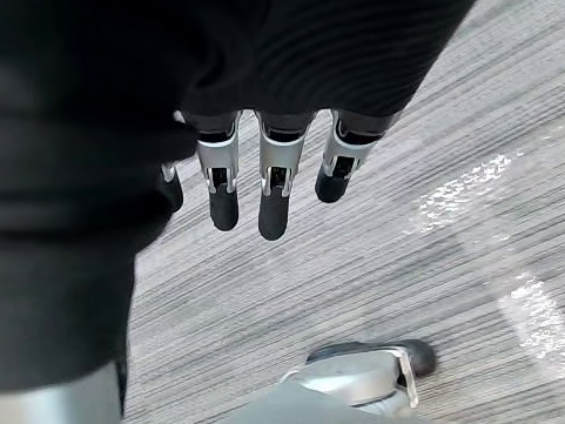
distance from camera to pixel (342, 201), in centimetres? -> About 55.9cm
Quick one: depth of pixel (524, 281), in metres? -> About 0.464m
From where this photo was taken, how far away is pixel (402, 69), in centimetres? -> About 8.1cm
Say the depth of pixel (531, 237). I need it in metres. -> About 0.472m
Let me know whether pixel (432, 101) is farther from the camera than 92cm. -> No
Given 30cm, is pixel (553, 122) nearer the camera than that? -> No
